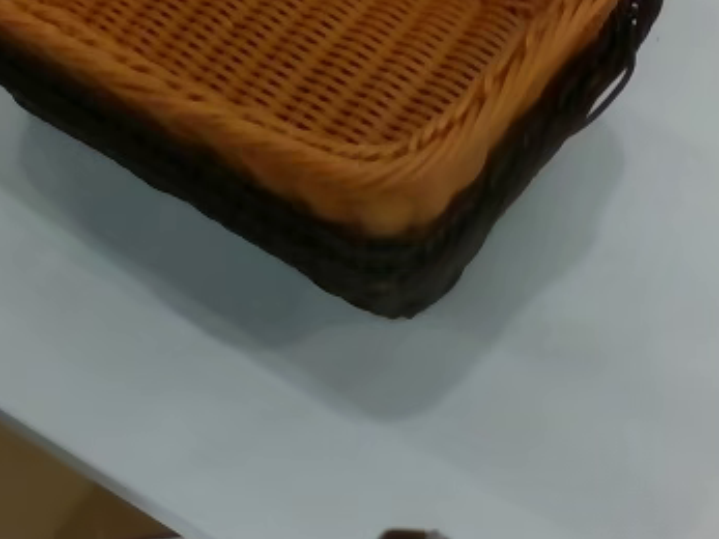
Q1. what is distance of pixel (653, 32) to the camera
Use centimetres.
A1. Approx. 65.7 centimeters

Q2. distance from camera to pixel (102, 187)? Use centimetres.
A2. Approx. 59.9 centimeters

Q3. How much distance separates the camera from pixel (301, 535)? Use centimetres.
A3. Approx. 50.2 centimeters

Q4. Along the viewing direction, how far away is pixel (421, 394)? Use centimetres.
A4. Approx. 53.8 centimeters

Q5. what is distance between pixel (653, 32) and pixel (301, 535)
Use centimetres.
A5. Approx. 32.5 centimeters

